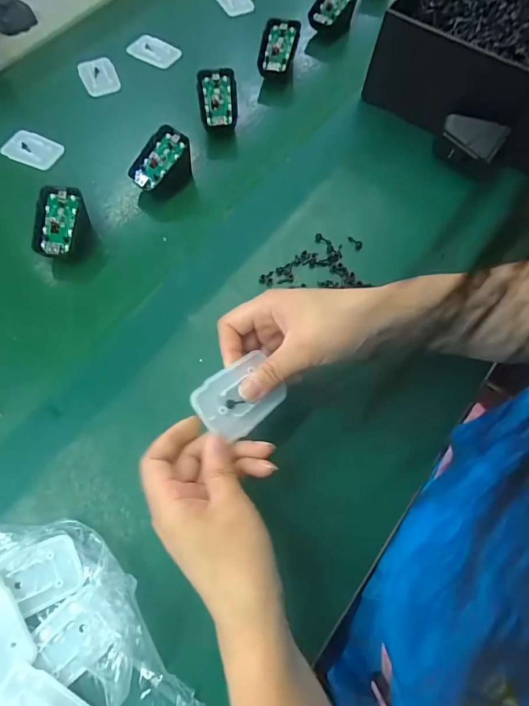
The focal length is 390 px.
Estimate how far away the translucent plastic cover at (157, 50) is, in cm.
52.2
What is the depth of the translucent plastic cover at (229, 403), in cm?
27.1
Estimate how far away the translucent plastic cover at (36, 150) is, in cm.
45.8
